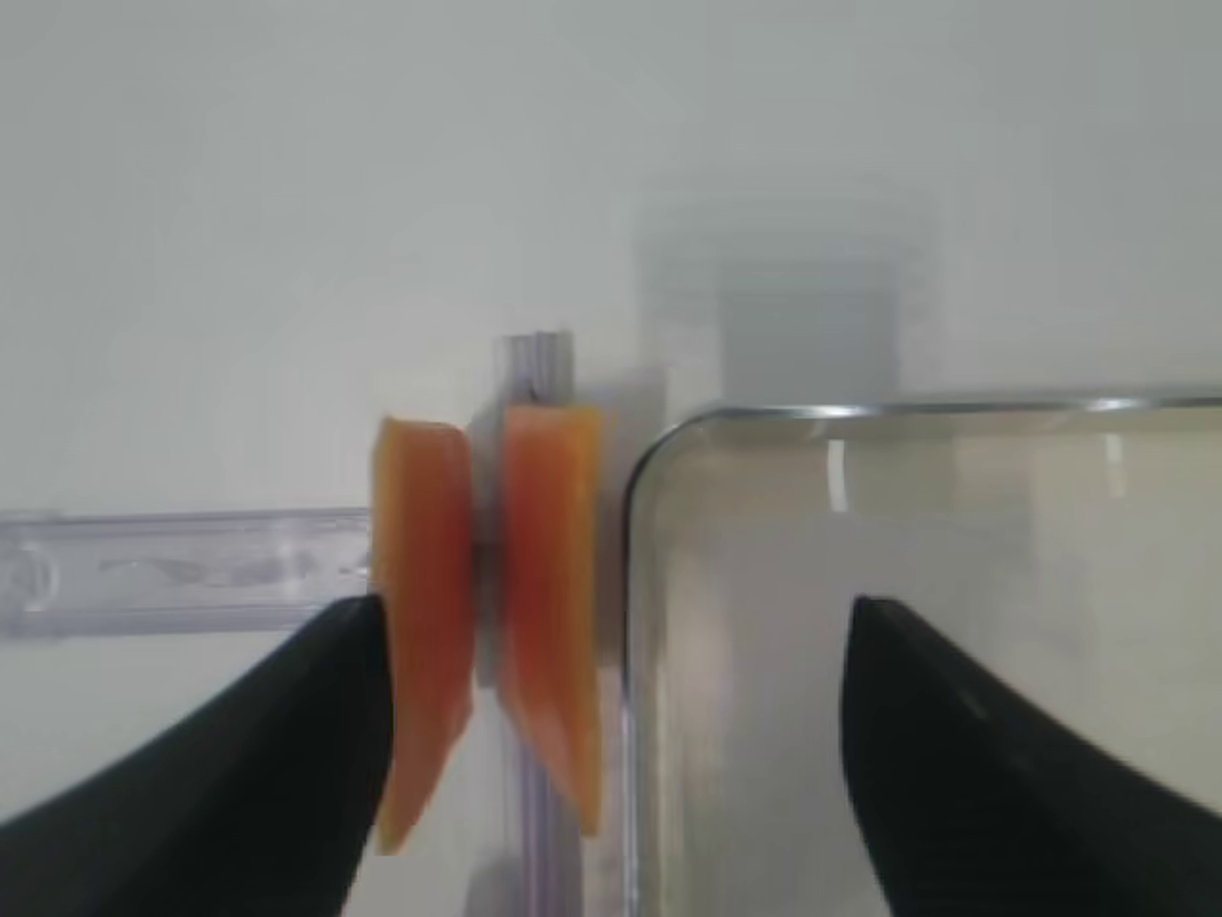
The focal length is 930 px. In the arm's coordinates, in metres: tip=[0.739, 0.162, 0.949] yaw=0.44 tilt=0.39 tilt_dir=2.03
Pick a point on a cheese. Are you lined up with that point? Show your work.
Cheese: pixel (550, 593)
Where the gripper would land: (614, 517)
Offset right in the image ≈ -0.014 m
Offset up in the image ≈ -0.009 m
Image right, in the arm's axes = (cos(yaw), sin(yaw)) = (cos(0.44), sin(0.44)) = (0.905, 0.426)
Image up, in the arm's axes = (-sin(yaw), cos(yaw)) = (-0.426, 0.905)
Move = offset right · image right + offset up · image up = -0.014 · (0.905, 0.426) + (-0.009) · (-0.426, 0.905) = (-0.009, -0.014) m
Target = tip + move = (0.739, 0.162) + (-0.009, -0.014) = (0.730, 0.148) m
Distance to move = √((-0.009)² + (-0.014)²) = 0.017 m
Lined up (within 0.02 m)? 0.017 < 0.02, so yes
